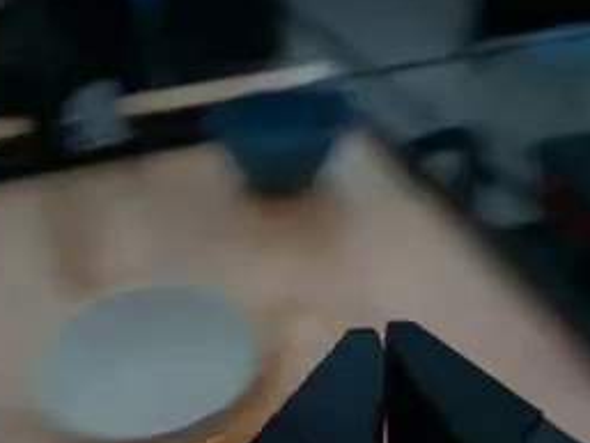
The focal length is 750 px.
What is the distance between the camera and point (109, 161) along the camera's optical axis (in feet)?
2.946

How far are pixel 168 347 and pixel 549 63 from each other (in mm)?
3440

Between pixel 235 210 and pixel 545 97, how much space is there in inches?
107.08

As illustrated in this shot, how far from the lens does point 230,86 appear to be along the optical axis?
1.072 meters

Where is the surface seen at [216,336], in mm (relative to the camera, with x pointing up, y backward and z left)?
(-79, -515, 54)

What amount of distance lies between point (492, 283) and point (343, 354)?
0.602m

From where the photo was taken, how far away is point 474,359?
1.919ft

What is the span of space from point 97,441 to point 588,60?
11.829 feet

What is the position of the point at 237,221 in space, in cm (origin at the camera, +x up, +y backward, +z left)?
(0.0, -77.5, 5.9)

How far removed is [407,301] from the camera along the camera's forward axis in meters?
0.648

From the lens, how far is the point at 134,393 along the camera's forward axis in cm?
49.1

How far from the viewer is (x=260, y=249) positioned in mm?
728

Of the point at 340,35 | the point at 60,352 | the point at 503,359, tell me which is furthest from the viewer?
the point at 340,35

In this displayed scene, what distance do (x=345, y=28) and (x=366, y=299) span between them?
356.8 centimetres

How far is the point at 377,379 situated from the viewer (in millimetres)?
82

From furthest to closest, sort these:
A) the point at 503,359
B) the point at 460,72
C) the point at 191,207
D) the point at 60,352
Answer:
the point at 460,72, the point at 191,207, the point at 503,359, the point at 60,352

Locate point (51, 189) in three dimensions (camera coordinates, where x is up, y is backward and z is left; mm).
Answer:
(36, -849, 276)

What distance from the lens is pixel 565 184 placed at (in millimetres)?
1793

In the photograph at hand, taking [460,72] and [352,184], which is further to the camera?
[460,72]

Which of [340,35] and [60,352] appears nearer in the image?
[60,352]

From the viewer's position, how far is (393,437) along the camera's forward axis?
0.289 feet

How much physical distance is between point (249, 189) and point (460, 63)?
2.998 meters
